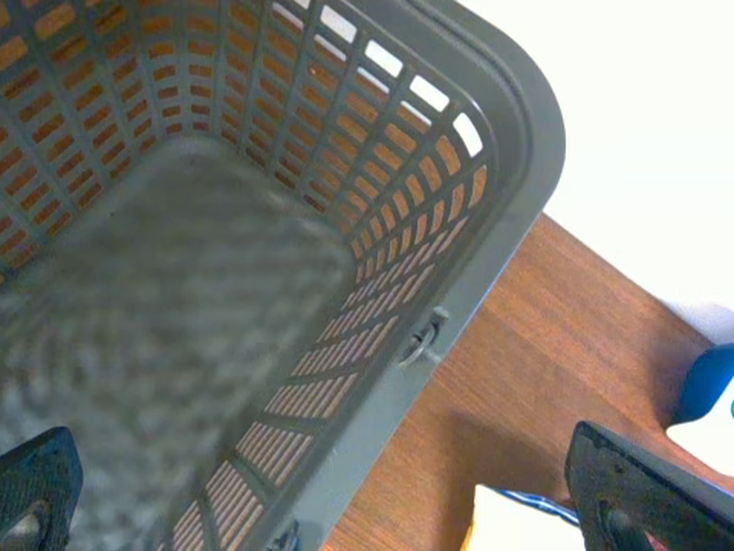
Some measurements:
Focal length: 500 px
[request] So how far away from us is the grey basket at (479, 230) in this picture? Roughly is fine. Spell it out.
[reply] twenty-five centimetres
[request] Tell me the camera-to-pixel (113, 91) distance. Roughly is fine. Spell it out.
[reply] thirty-six centimetres
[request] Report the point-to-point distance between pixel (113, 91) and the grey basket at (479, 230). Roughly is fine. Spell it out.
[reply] thirty centimetres
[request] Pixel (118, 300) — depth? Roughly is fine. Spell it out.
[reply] forty-two centimetres
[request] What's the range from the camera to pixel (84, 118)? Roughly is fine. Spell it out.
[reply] thirty-five centimetres
